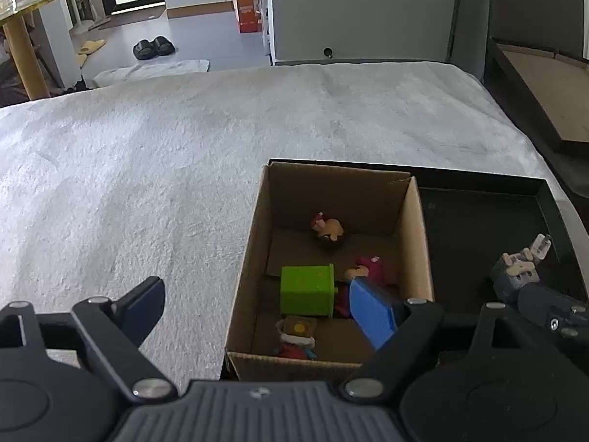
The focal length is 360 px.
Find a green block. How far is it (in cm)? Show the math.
Position in the image: (307, 289)
Edge pixels: (280, 289), (336, 289)
Apparent size = 336 - 280 = 56 px
True size ≈ 4.9 cm
Depth = focal length × true size / apparent size = 360 × 4.9 / 56 = 31.5 cm
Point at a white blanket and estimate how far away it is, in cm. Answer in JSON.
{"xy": [52, 203], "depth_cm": 48.5}
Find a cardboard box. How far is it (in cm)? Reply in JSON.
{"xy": [247, 18], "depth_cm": 200.4}
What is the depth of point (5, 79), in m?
1.17
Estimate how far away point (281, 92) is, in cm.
66.3
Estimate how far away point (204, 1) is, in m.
2.43
